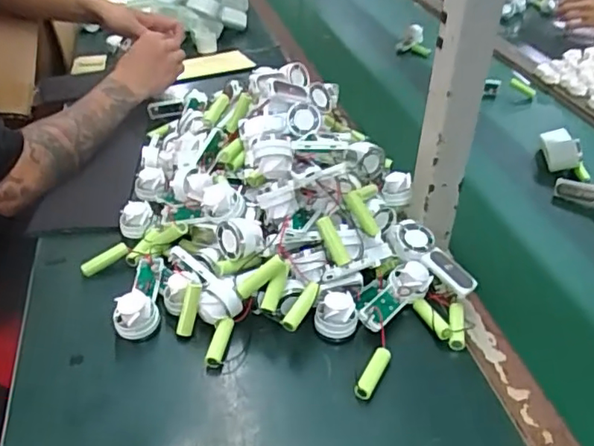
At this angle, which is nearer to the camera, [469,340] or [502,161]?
[469,340]

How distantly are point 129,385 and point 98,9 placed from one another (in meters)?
0.762

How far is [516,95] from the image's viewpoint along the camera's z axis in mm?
1021

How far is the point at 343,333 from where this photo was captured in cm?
54.3

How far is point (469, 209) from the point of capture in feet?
2.256

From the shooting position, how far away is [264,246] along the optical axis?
0.568 metres

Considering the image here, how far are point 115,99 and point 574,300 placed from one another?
697 millimetres

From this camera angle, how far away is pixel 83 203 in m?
0.717

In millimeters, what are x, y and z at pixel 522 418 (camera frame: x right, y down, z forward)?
(189, 165, 482)

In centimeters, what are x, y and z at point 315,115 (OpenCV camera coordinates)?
(2.3, -13.0, 69.7)

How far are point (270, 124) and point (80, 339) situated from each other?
0.314 metres

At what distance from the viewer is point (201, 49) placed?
1.253 meters

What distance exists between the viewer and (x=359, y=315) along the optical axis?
1.791 ft

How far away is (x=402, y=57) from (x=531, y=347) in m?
0.754

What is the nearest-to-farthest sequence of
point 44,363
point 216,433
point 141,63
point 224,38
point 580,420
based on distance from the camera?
1. point 216,433
2. point 44,363
3. point 580,420
4. point 141,63
5. point 224,38

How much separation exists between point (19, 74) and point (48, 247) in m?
0.583

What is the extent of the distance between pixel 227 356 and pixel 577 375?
37.4 cm

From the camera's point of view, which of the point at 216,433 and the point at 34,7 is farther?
the point at 34,7

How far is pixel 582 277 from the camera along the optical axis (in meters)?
0.665

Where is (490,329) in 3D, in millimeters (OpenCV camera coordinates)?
(189, 104, 561)

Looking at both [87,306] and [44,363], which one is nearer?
[44,363]

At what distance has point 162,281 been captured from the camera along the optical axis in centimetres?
59.2

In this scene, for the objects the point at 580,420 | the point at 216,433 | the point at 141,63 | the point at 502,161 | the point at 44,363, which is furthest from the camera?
the point at 141,63
